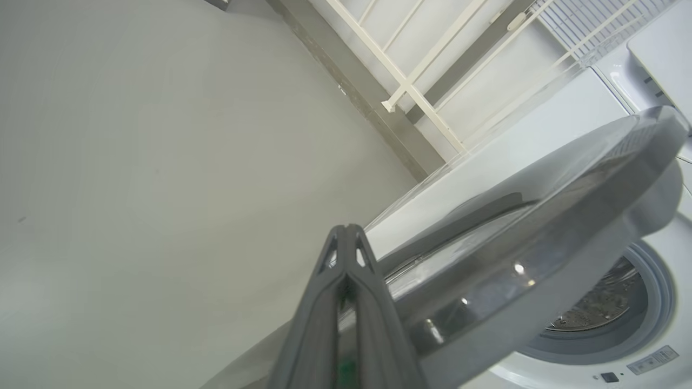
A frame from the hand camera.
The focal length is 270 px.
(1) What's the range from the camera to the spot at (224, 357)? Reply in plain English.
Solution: The z-distance from the camera to the spot at (224, 357) is 549 mm.
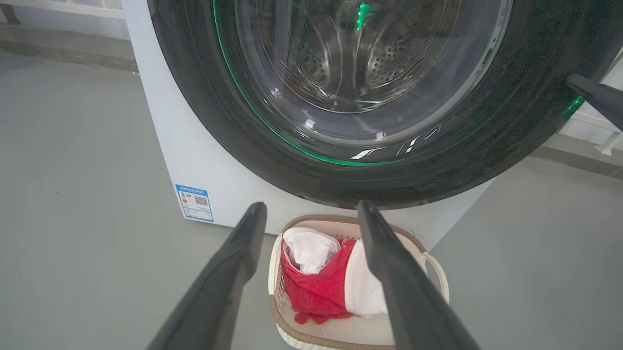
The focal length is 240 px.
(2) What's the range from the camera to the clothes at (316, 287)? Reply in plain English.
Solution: The z-distance from the camera to the clothes at (316, 287) is 410 mm.
